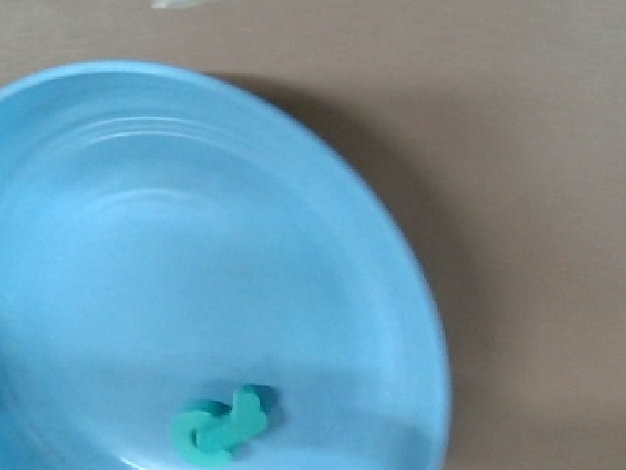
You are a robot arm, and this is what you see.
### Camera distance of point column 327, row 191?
Point column 327, row 191 sits 17.9 centimeters from the camera.

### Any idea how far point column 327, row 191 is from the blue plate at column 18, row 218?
A string stretched from point column 327, row 191 to the blue plate at column 18, row 218 would measure 11.3 centimeters.

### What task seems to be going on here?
Putting an object on, or taking it off, a plate

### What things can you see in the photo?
There is a blue plate with a small green curved object on it, and a bit of something pale at the top edge.

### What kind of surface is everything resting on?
A plain brownish surface, probably a tabletop

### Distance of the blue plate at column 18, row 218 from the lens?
The picture puts the blue plate at column 18, row 218 at a depth of 21.2 centimeters.

